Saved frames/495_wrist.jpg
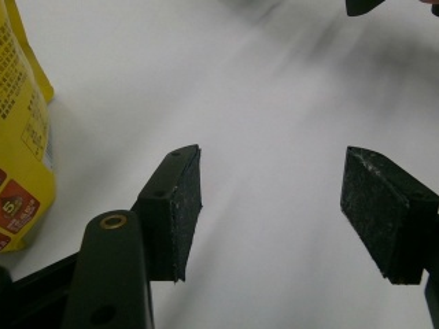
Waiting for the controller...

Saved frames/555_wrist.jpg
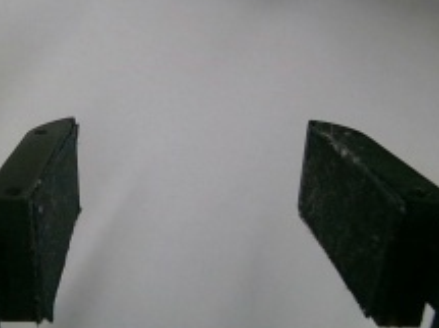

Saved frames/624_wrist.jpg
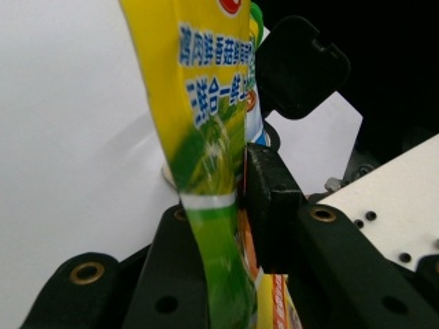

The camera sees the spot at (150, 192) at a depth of 28.1 centimetres.
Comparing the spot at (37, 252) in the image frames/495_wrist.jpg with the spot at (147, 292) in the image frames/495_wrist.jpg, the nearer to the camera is the spot at (147, 292) in the image frames/495_wrist.jpg.
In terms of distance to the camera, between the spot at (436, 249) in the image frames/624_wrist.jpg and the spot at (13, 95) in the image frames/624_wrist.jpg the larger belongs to the spot at (13, 95) in the image frames/624_wrist.jpg.
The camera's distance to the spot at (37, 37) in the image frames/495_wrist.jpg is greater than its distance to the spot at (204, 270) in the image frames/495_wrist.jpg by 5.0 centimetres.
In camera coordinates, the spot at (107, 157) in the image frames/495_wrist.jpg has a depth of 18.0 centimetres.
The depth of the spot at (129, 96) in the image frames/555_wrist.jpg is 20.1 centimetres.
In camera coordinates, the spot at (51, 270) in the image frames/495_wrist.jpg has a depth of 6.7 centimetres.
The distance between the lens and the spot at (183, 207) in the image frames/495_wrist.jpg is 8.3 centimetres.
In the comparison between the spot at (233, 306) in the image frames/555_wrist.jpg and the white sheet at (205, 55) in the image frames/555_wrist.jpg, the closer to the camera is the spot at (233, 306) in the image frames/555_wrist.jpg.
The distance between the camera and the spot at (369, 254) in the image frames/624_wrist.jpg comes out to 6.2 centimetres.
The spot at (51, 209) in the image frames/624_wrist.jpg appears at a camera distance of 23.2 centimetres.
